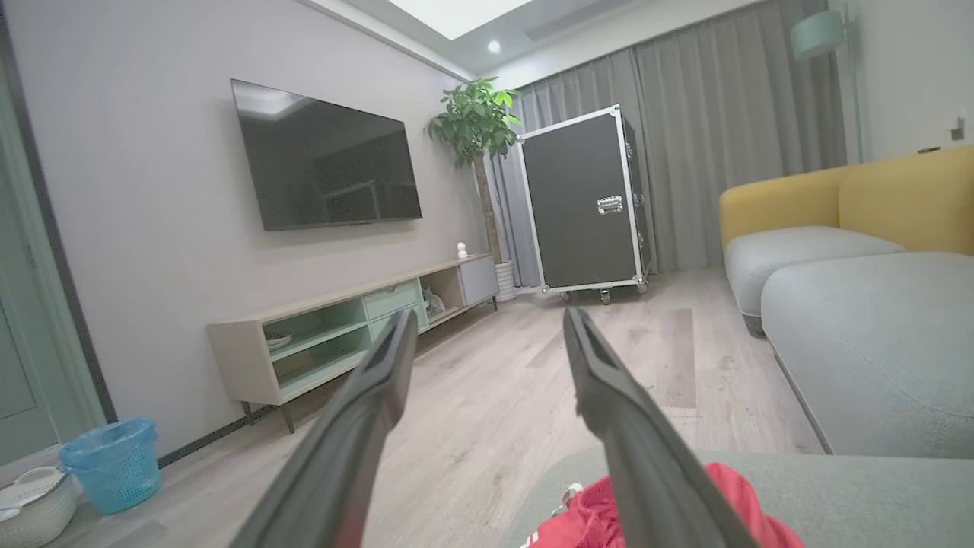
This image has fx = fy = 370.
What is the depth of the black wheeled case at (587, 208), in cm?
253.0
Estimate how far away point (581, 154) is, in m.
2.549
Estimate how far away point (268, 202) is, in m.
1.840
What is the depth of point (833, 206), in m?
2.171
